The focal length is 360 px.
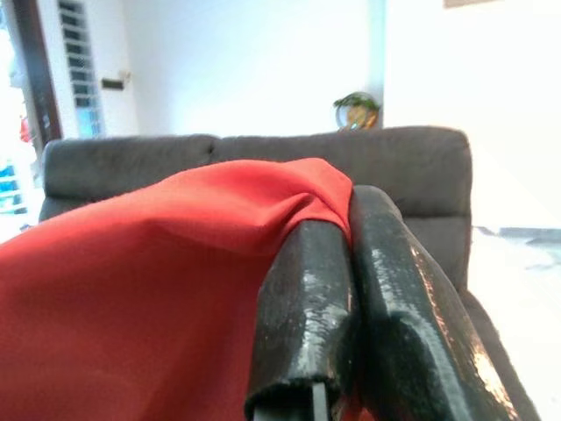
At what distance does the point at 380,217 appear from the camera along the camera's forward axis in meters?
0.070

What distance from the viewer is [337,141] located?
2.886ft

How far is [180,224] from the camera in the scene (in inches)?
3.13

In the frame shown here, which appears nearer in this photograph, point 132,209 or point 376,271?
point 376,271

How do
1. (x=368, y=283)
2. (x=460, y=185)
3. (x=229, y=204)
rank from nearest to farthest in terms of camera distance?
(x=368, y=283)
(x=229, y=204)
(x=460, y=185)

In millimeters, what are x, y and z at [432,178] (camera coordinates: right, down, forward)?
(353, -67, 816)

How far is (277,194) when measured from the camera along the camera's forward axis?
0.271 feet

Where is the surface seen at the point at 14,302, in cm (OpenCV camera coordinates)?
(-7.2, 2.6, 9.6)

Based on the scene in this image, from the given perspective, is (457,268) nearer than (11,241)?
No

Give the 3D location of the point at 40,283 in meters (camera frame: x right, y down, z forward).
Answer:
(-0.064, 0.020, 0.094)

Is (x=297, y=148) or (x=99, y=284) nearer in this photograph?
(x=99, y=284)

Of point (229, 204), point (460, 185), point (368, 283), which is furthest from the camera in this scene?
point (460, 185)

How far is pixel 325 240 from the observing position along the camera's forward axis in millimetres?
65

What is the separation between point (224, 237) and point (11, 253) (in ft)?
0.210

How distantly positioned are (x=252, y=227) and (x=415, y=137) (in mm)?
844

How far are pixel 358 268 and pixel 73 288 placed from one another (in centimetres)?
7.6

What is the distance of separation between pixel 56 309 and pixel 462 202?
878 millimetres

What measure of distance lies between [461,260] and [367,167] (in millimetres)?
307

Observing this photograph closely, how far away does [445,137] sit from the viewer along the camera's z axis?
2.712 feet

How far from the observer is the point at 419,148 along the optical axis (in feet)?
2.700

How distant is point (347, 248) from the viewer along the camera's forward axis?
6.7cm

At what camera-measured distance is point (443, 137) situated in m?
0.826
